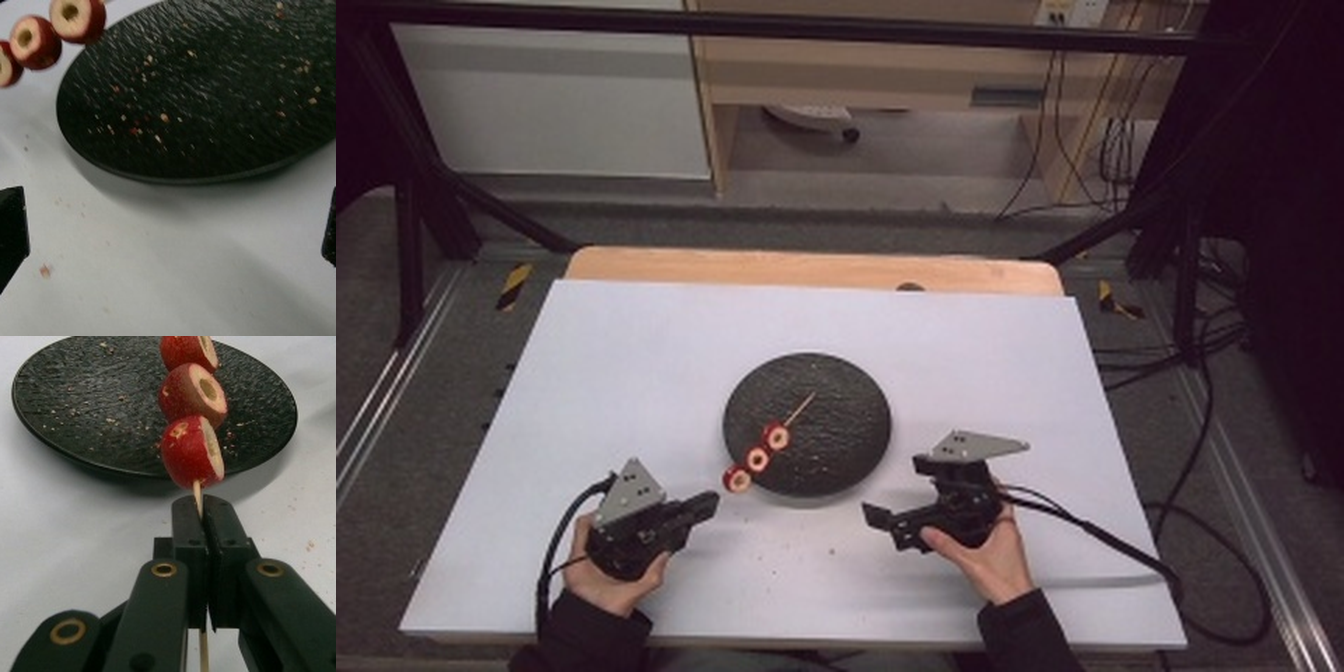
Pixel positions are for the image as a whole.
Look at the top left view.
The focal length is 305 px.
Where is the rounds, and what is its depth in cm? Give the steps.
Position in the image: (37, 39)
Edges: (19, 19), (49, 67)
Size in the image = sqrt((49 - 19)**2 + (67 - 19)**2) = 57 px
True size ~ 3.2 cm
Depth = focal length * true size / size in the image = 305 * 3.2 / 57 = 17.1 cm
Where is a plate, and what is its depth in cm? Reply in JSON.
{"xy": [229, 91], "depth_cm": 19.9}
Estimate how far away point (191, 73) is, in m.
0.22
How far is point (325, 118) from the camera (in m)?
0.15
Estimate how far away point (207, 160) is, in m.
0.16
